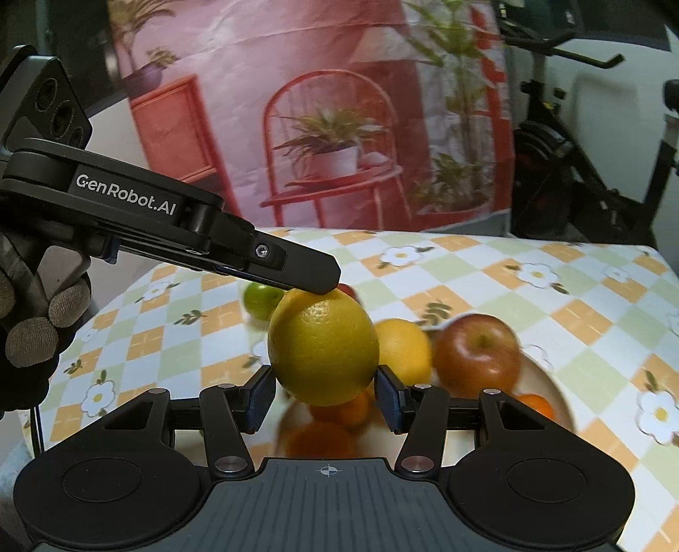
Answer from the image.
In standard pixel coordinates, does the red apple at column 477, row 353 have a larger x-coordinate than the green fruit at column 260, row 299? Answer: yes
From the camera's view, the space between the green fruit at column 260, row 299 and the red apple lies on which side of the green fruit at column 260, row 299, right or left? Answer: right
